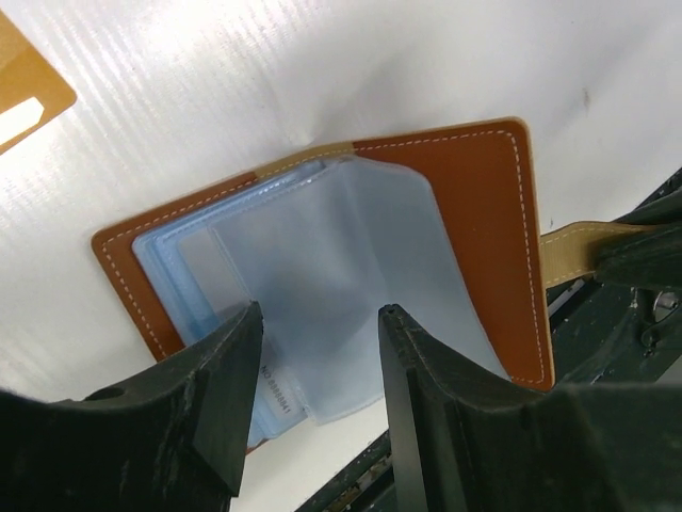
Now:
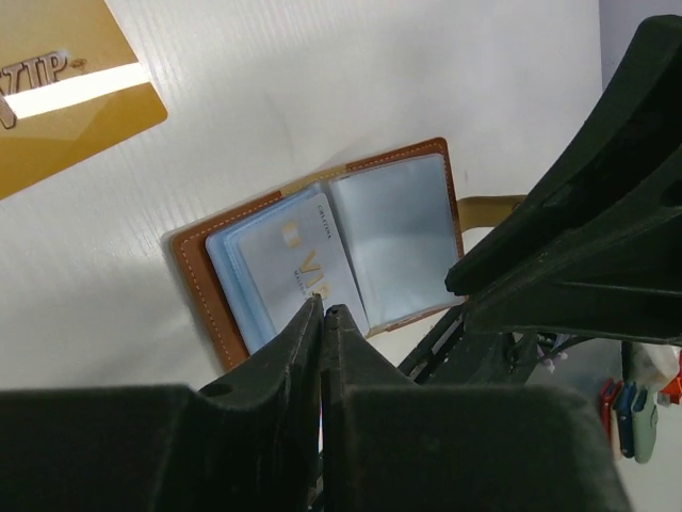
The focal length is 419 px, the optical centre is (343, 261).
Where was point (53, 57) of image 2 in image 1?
out of view
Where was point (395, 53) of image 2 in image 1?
out of view
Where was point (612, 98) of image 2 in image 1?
moved
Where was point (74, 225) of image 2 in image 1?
out of view
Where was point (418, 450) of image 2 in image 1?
on the gripper
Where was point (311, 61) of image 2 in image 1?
out of view
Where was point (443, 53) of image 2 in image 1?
out of view
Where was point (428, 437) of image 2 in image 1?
on the gripper
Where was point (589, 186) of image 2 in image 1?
moved
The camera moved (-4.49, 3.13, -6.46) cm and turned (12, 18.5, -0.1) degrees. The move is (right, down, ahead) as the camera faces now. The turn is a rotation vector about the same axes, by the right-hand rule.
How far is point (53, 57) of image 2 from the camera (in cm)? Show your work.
Match in image 1: out of view, so can't triangulate
Depth ≈ 13.4 cm
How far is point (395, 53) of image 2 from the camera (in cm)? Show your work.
Match in image 1: out of view, so can't triangulate
Depth ≈ 25.4 cm
